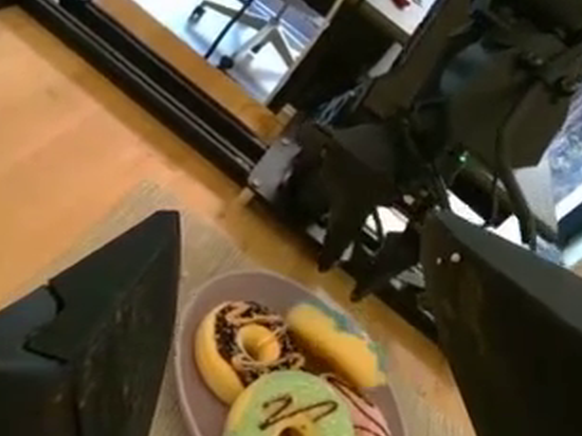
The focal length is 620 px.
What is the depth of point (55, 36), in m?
0.648
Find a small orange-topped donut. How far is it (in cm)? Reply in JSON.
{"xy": [245, 345], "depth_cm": 43.6}
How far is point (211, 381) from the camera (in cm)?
41.5
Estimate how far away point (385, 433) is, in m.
0.451
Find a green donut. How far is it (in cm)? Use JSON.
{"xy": [287, 421], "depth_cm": 38.1}
